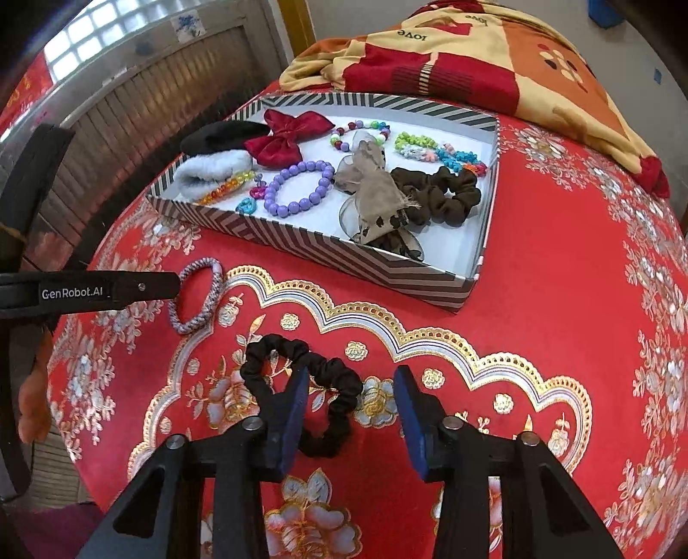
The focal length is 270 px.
**Question:** is the point at (434, 263) nearer to camera compared to the black scrunchie at pixel (345, 381)
**Answer:** no

**Question:** Out of the point at (316, 163) and the point at (314, 248), which is closer in?
**Answer:** The point at (316, 163) and the point at (314, 248) differ in depth, and the closer of them is the point at (314, 248).

**Question:** How far is it from the black scrunchie at pixel (345, 381) over to the brown scrunchie at pixel (443, 194)?
**Answer:** The 3D distance between the black scrunchie at pixel (345, 381) and the brown scrunchie at pixel (443, 194) comes to 14.1 centimeters.

**Question:** Determine the additional camera distance of the point at (274, 250) over the point at (548, 435).
**Answer:** The depth of the point at (274, 250) exceeds that of the point at (548, 435) by 8.5 centimeters.

**Question:** Would the brown scrunchie at pixel (443, 194) be more than 11 centimeters from the camera in this shot?
**Answer:** yes

**Question:** The point at (526, 481) is it farther from camera than the point at (234, 183)?
**Answer:** no

